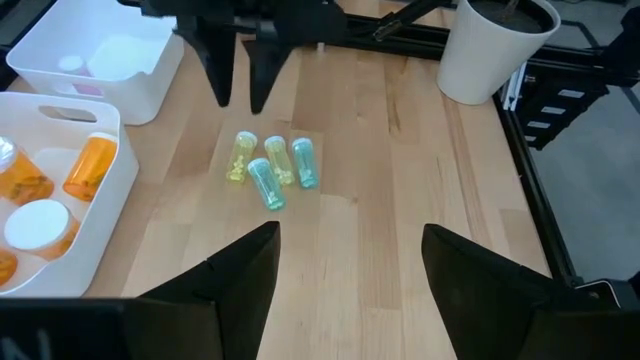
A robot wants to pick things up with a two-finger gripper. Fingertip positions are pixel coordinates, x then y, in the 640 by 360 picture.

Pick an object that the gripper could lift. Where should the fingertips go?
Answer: [[288, 169], [322, 163]]

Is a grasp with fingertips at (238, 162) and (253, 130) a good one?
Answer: Yes

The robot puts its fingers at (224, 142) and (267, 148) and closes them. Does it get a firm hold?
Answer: No

